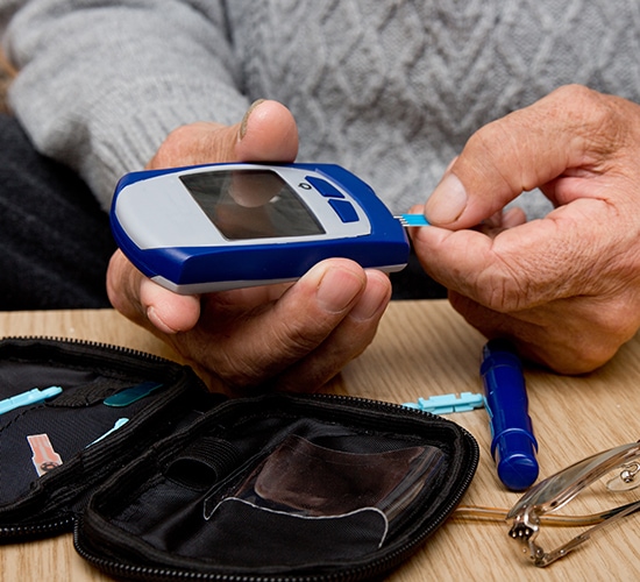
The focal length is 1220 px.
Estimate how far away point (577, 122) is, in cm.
46.7
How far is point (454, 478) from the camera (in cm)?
37.7
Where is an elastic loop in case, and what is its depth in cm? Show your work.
Pixel: (204, 462)
Opposite edges: (169, 477), (236, 449)
Span in the image = √((236 − 169)² + (477 − 449)²) = 73 px
Real span ≈ 2.3 cm
Distance from the camera = focal length × real span ÷ span in the image = 1220 × 2.3 ÷ 73 = 38.4 cm
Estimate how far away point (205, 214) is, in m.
0.396
